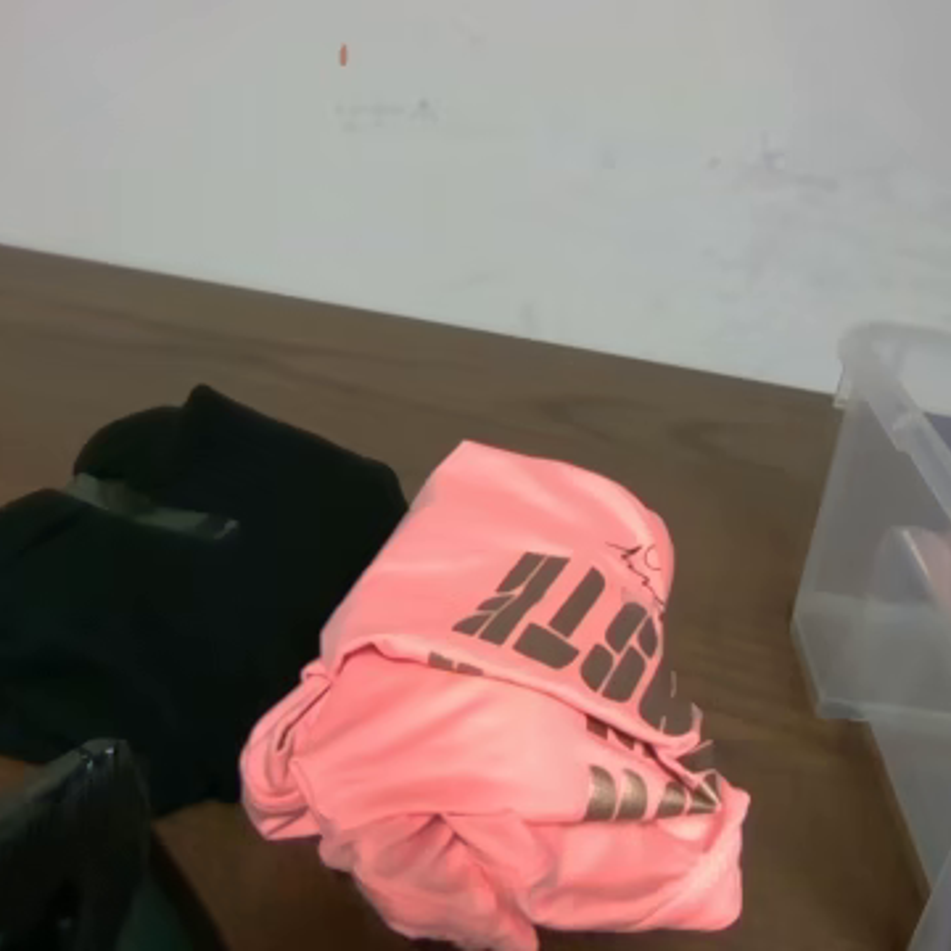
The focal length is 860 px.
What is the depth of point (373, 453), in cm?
45.3
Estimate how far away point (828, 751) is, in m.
0.328
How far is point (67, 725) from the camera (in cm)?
24.4
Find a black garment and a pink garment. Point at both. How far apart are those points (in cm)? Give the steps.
Black garment: pixel (120, 595), depth ~ 26.9 cm
Pink garment: pixel (519, 701), depth ~ 26.0 cm
Offset in the image plane ~ 12.9 cm
Depth offset = 26.9 - 26.0 = 0.9 cm
Total distance = sqrt(offset in the image plane**2 + depth offset**2) = sqrt(12.9**2 + 0.9**2) = 12.9 cm
